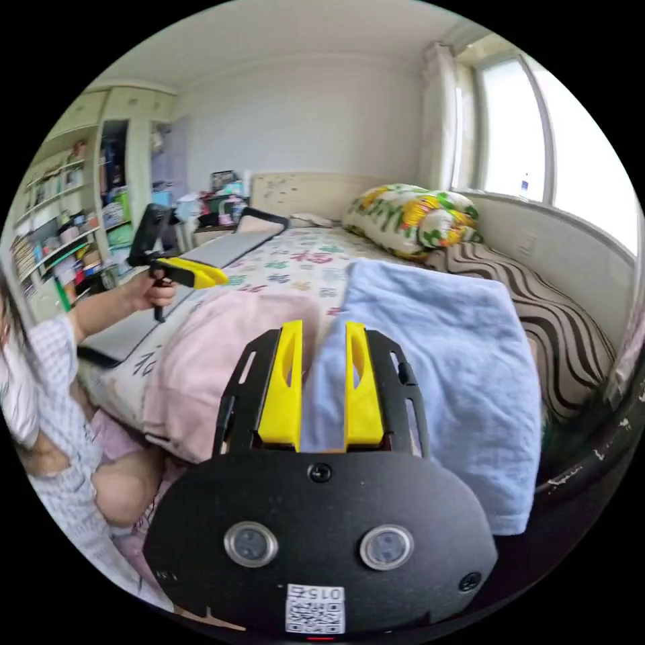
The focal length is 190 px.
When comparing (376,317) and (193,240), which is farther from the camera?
(193,240)

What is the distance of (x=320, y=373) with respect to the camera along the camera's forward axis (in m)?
0.207

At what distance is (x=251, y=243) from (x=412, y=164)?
209.9cm

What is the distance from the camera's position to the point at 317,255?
0.956 m

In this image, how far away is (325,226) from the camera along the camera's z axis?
5.772 feet

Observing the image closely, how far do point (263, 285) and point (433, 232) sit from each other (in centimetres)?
88.8

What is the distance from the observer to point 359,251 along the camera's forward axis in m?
1.117

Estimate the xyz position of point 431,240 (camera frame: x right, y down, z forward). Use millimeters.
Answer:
(583, -467, 869)

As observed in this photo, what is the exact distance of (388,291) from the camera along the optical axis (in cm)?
27.1

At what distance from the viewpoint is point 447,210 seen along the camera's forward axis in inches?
31.68

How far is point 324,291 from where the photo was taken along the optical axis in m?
0.627

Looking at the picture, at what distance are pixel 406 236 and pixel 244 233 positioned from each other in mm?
1347

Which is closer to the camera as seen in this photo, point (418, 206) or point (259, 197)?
point (418, 206)

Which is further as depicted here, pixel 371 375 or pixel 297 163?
pixel 297 163

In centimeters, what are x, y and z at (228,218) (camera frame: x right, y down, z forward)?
(-111.4, -125.8, 182.9)

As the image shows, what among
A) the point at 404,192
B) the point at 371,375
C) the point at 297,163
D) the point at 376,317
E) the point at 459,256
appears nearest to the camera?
the point at 371,375

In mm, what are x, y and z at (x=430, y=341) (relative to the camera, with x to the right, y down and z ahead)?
(133, 19, 214)

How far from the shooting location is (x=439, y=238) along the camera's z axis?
0.823m

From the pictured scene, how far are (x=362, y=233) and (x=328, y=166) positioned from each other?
1128 mm

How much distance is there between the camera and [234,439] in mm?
56

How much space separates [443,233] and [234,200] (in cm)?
208.9

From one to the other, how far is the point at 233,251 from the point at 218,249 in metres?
0.154

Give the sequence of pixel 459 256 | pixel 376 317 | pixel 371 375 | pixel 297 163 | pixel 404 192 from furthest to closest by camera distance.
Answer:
1. pixel 297 163
2. pixel 404 192
3. pixel 459 256
4. pixel 376 317
5. pixel 371 375
